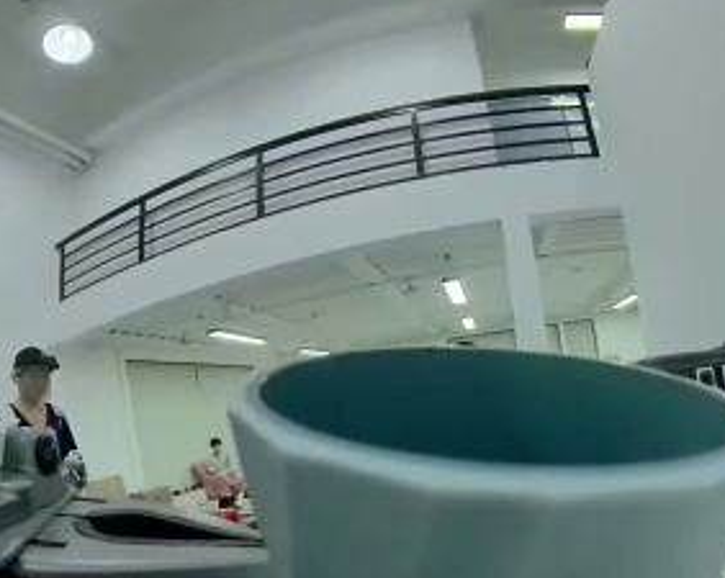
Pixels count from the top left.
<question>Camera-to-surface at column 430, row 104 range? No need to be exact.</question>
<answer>Around 12 feet</answer>
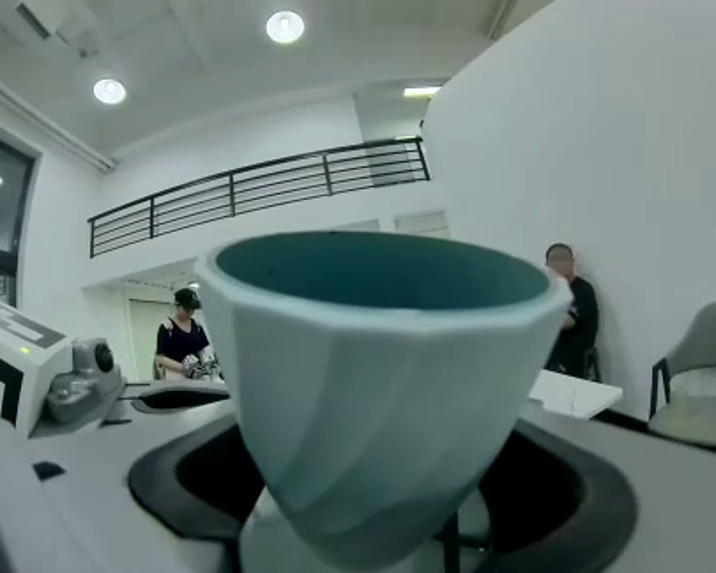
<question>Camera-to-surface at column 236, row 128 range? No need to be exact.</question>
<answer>Around 14 feet</answer>
